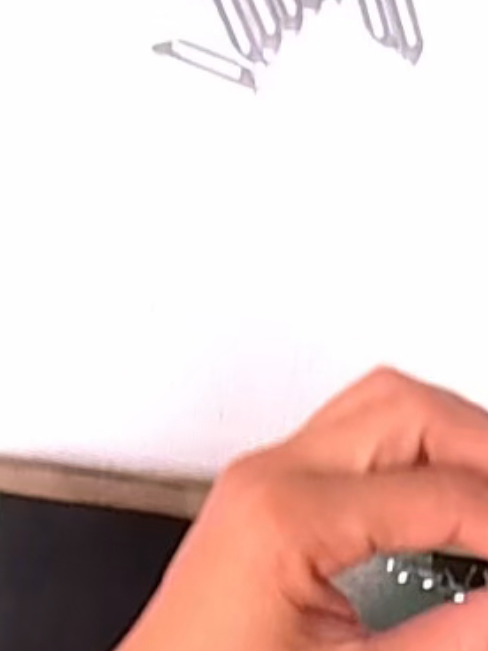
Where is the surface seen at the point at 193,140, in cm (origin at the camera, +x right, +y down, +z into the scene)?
(-1.8, -6.7, 37.2)

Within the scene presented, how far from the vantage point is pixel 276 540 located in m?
0.219

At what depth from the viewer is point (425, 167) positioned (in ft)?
1.195

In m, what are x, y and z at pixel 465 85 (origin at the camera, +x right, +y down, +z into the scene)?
(0.081, -0.087, 0.368)

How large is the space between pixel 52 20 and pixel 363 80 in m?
0.114

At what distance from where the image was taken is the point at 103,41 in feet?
1.226

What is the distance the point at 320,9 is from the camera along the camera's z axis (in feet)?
1.232

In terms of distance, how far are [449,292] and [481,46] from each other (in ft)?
0.303

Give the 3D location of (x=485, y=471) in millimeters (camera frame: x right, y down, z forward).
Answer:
(58, 35, 237)

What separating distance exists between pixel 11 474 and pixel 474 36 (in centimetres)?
24.0

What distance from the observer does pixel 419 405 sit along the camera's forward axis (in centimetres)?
23.7

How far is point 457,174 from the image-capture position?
36.3cm

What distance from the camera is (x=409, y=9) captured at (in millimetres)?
374

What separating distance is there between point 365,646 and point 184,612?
1.68 inches

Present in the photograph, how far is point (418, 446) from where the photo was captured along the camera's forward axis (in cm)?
23.6

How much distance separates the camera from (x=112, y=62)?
0.373 meters
